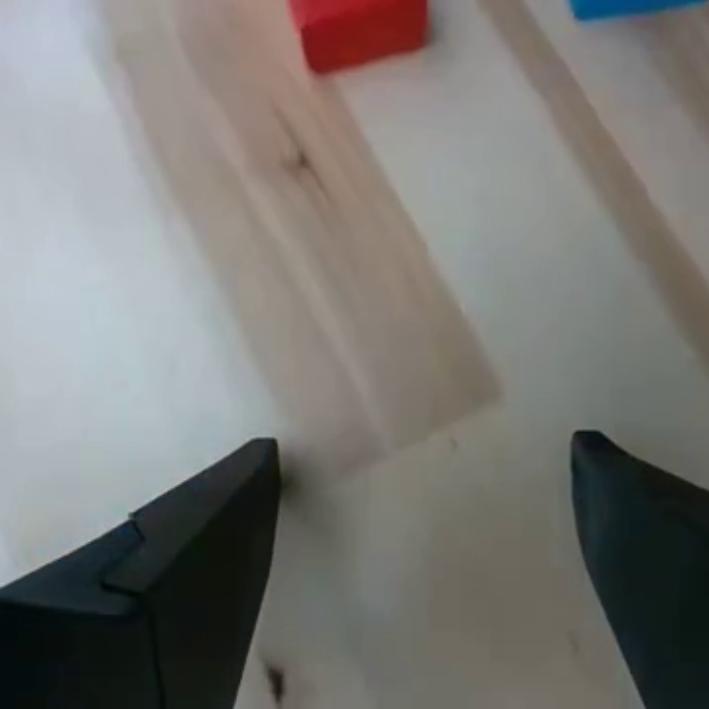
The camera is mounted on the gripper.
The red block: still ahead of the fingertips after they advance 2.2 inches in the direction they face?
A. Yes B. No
B.
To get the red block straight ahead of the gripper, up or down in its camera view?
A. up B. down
A.
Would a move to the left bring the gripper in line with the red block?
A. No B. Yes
B.
